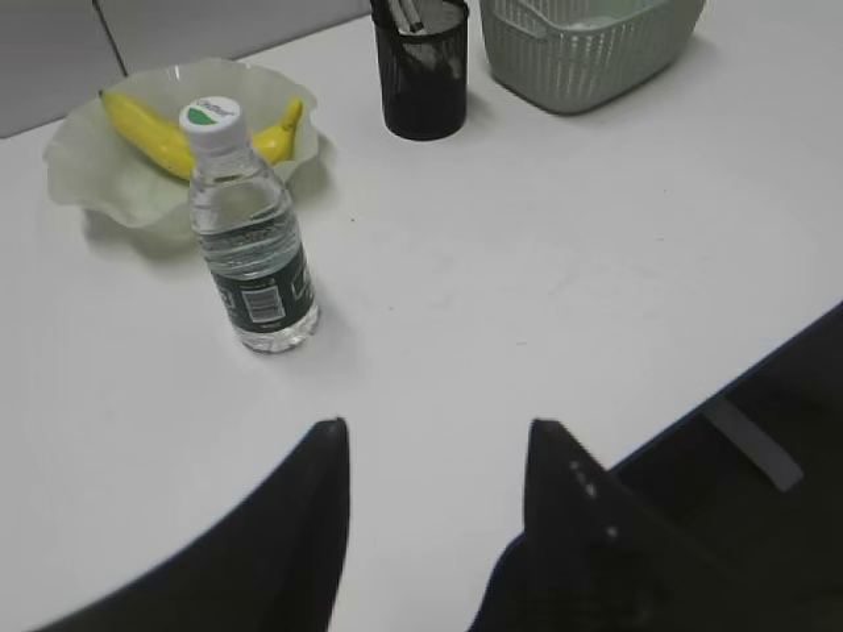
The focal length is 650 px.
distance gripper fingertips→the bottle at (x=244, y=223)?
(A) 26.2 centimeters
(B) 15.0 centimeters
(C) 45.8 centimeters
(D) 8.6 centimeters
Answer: A
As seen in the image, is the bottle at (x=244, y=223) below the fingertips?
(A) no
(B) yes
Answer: A
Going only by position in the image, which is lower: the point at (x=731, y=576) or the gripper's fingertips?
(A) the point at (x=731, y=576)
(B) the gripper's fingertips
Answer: A
